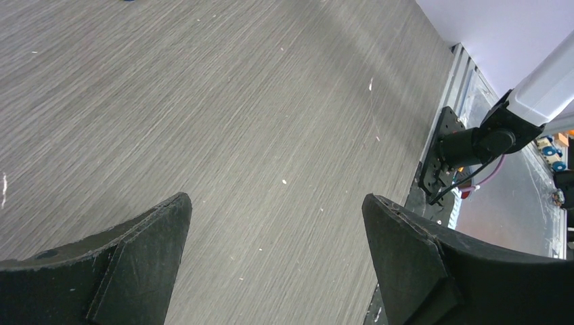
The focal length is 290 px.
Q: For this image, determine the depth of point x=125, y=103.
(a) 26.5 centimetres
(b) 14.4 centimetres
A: a
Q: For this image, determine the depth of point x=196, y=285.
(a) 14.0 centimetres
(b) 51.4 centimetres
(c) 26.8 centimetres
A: c
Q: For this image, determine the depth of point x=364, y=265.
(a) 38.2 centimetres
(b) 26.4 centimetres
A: a
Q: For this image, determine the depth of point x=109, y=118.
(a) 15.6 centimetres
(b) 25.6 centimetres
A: b
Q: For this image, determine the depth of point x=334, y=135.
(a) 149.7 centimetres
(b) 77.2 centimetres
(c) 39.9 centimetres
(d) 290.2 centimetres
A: c
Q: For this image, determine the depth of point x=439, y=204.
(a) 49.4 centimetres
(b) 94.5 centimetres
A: a
